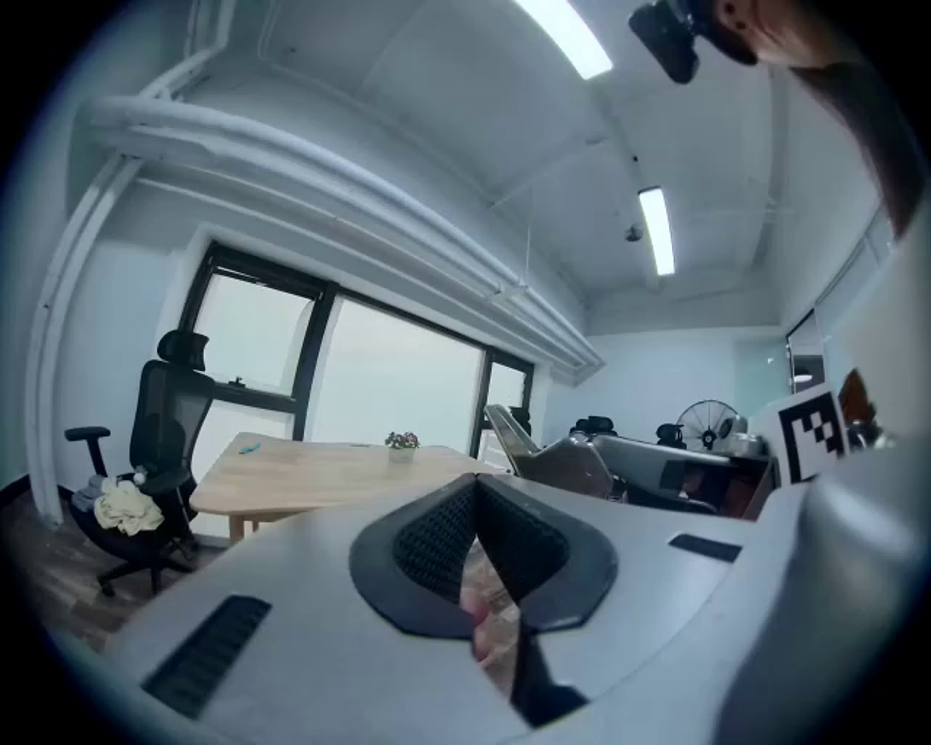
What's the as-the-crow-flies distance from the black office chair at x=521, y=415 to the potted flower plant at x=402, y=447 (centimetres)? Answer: 139.2
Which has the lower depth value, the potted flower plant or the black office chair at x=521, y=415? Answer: potted flower plant
